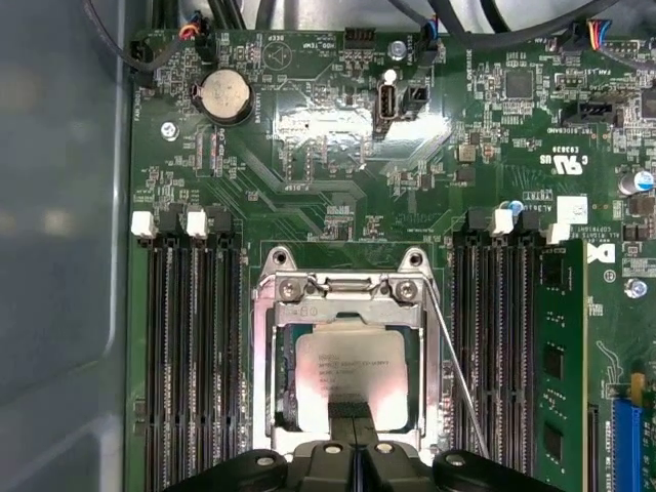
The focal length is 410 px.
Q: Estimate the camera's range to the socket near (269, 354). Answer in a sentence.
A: The distance between the lens and the socket near (269, 354) is 16.3 centimeters.
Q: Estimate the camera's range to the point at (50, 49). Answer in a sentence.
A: The distance between the lens and the point at (50, 49) is 12.3 centimeters.
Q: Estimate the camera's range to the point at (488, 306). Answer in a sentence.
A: The distance between the lens and the point at (488, 306) is 16.5 centimeters.
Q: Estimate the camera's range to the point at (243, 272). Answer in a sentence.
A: The distance between the lens and the point at (243, 272) is 16.6 centimeters.
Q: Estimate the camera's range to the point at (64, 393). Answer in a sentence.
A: The distance between the lens and the point at (64, 393) is 13.0 centimeters.
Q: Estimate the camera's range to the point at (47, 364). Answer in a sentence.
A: The distance between the lens and the point at (47, 364) is 12.3 centimeters.
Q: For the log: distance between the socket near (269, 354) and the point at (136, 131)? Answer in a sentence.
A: The point at (136, 131) lies at a distance from the socket near (269, 354) of about 10.7 centimeters.
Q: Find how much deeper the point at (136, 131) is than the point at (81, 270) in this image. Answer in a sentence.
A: The depth offset of the point at (136, 131) relative to the point at (81, 270) is 2.8 centimeters.
